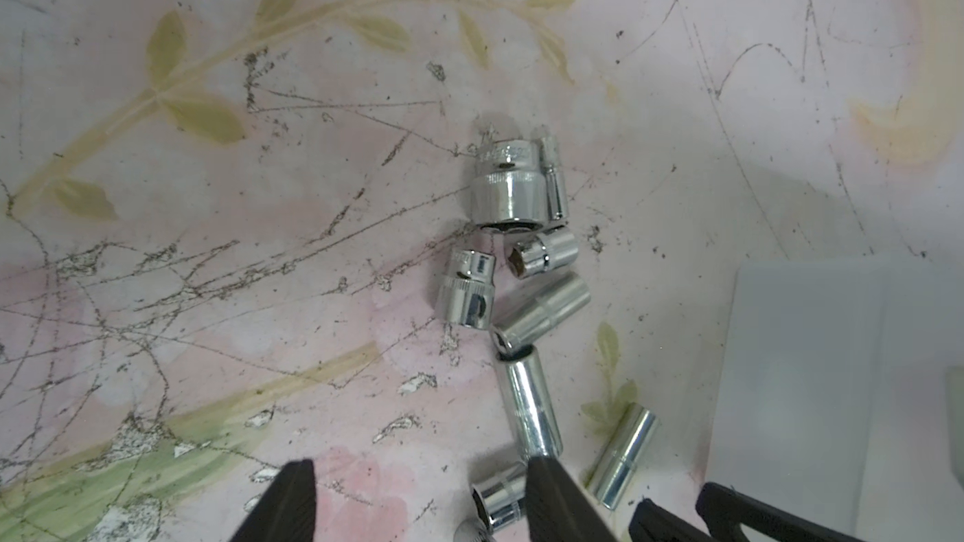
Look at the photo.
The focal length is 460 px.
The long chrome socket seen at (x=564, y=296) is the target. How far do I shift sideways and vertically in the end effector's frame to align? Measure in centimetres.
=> Right 6.6 cm / down 3.4 cm
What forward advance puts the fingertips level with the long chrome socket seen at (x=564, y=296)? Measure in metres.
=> 0.112 m
